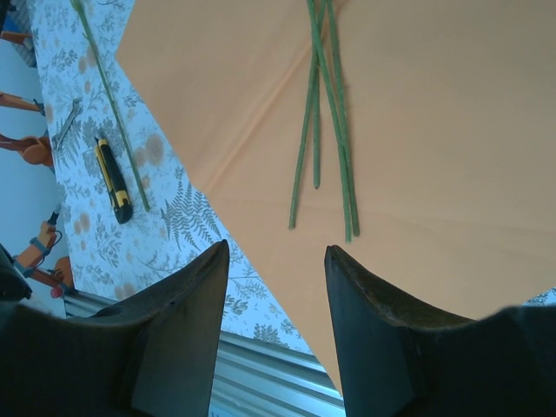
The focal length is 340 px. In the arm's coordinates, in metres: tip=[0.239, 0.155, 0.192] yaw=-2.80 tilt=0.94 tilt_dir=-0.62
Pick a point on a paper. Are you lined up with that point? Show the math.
Paper: at (450, 82)
Where the gripper would land if lowered straight down: (407, 205)
Error right in the image ≈ 0.027 m
Error up in the image ≈ 0.098 m
Image right, in the arm's axes = (cos(yaw), sin(yaw)) = (cos(-2.80), sin(-2.80)) = (-0.942, -0.335)
Image up, in the arm's axes = (-sin(yaw), cos(yaw)) = (0.335, -0.942)
Move = error right × image right + error up × image up = 0.027 × (-0.942, -0.335) + 0.098 × (0.335, -0.942) = (0.007, -0.101) m
Target = tip + move = (0.239, 0.155) + (0.007, -0.101) = (0.246, 0.054) m
Distance to move = √(0.007² + (-0.101)²) = 0.101 m
Lined up (within 0.02 m)? 0.101 ≥ 0.02, so no
